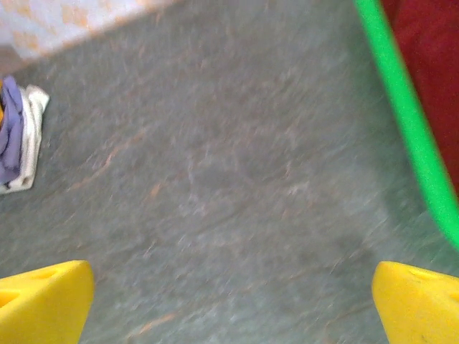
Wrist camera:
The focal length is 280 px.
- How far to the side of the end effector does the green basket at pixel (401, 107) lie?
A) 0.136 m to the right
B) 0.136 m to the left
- A
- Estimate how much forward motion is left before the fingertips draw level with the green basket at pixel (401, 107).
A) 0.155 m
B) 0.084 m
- A
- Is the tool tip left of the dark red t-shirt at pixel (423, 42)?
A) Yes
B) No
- A
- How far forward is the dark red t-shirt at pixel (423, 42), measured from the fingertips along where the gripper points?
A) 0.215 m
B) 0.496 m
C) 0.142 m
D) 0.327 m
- A
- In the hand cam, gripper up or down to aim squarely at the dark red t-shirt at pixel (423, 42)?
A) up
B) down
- A
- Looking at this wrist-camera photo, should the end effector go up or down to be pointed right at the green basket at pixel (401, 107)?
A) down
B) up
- B
